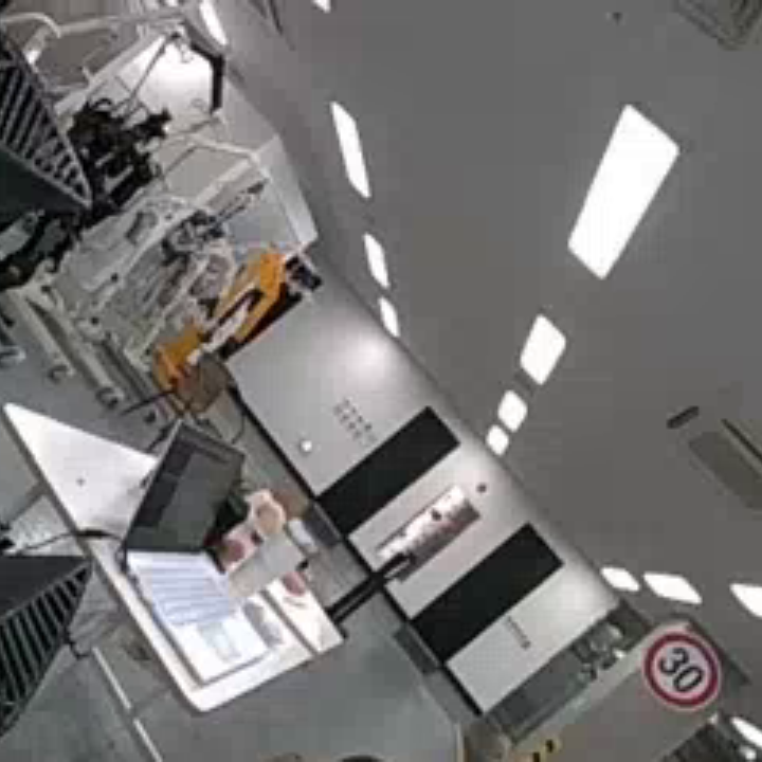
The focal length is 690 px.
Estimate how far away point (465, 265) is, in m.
5.515
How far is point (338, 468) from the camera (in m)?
9.062
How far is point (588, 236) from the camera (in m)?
3.461
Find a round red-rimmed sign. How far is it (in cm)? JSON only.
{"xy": [681, 668], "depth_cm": 419.7}
